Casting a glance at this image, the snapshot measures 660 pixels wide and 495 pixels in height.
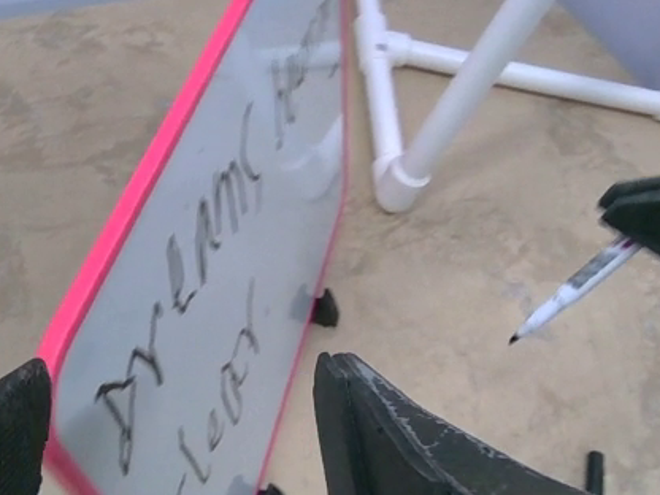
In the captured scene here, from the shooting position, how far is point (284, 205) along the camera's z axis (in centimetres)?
36.5

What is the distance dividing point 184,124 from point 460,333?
15.28 inches

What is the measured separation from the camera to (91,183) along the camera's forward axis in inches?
20.44

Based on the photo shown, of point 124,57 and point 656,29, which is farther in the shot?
point 656,29

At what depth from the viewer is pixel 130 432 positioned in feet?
0.70

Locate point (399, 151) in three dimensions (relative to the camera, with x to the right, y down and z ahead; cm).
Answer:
(5.7, -8.3, 60.6)

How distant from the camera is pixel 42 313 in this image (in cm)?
44.8

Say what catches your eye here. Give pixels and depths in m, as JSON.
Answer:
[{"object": "marker", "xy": [627, 248], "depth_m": 0.329}]

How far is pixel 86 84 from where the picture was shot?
0.57 metres

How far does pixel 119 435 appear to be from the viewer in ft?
0.67

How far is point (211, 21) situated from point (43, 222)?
11.51 inches

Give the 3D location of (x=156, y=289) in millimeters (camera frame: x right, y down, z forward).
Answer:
(-56, 13, 214)

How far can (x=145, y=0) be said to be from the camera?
65.5 centimetres

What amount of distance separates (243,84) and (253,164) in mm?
41

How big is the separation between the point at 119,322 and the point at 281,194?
0.18 metres

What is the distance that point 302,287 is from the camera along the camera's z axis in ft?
1.47

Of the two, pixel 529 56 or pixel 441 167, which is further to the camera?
pixel 529 56

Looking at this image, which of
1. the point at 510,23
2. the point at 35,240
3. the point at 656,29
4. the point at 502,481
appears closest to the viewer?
the point at 502,481
